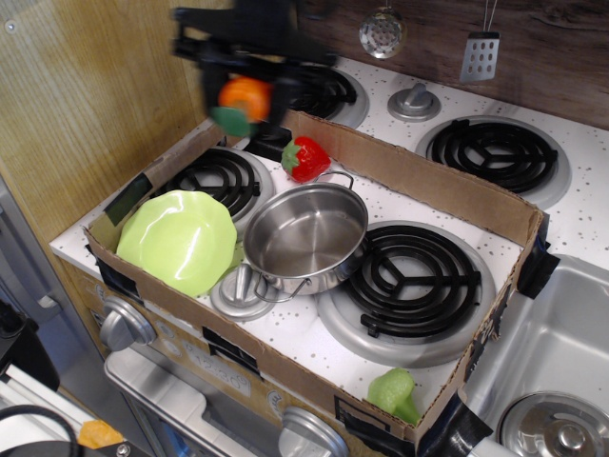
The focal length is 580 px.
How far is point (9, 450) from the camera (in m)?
0.271
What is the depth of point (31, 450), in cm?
27.1
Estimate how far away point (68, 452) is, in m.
0.269
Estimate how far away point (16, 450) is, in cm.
27.1
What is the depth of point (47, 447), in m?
0.271
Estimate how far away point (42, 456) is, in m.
0.268
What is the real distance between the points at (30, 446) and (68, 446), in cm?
1.8
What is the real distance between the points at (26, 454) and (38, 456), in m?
0.006
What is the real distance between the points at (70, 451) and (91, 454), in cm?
1.0
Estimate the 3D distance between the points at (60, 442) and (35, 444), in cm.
1.2
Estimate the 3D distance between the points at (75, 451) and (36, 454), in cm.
1.8
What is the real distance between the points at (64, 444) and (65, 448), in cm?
0.3
